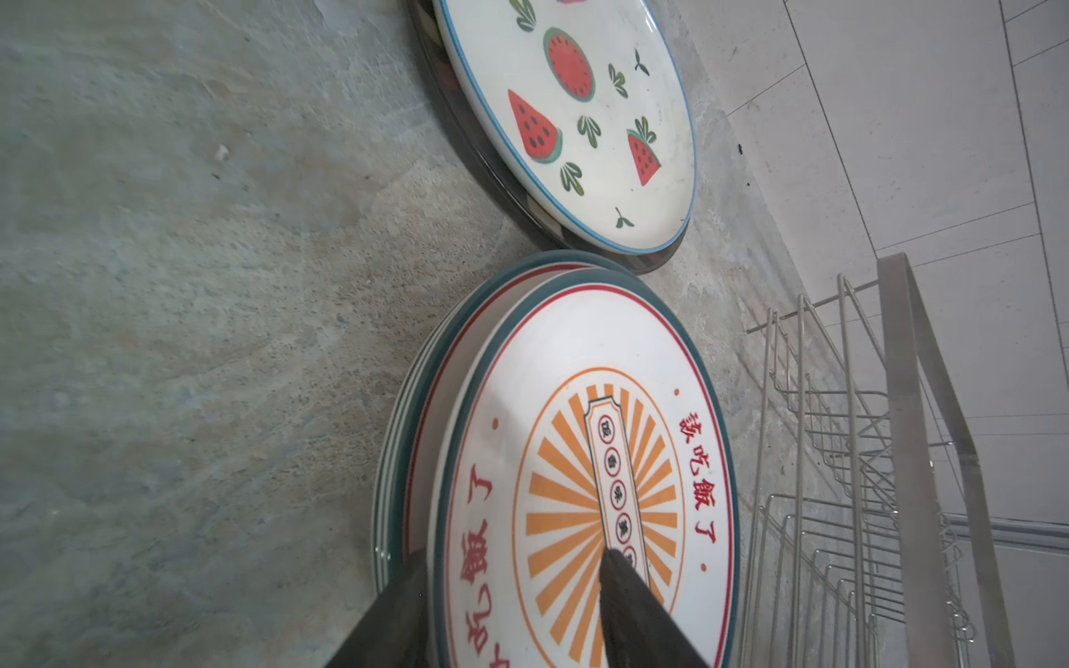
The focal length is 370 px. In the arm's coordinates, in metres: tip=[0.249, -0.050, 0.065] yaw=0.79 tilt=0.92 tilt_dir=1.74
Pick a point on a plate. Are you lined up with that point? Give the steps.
Plate: pixel (584, 460)
Going straight down, the gripper lands at: (474, 556)
Error right in the image ≈ 0.055 m
Error up in the image ≈ 0.024 m
Image right, in the arm's axes = (cos(yaw), sin(yaw)) = (cos(0.79), sin(0.79)) = (0.704, 0.710)
Image up, in the arm's axes = (-sin(yaw), cos(yaw)) = (-0.710, 0.704)
Move = error right * image right + error up * image up = 0.055 * (0.704, 0.710) + 0.024 * (-0.710, 0.704) = (0.022, 0.056) m
New position = tip + move = (0.249, -0.050) + (0.022, 0.056) = (0.271, 0.006) m
Length of the move = sqrt(0.022^2 + 0.056^2) = 0.060 m
Lined up (within 0.02 m)? 0.060 >= 0.02, so no
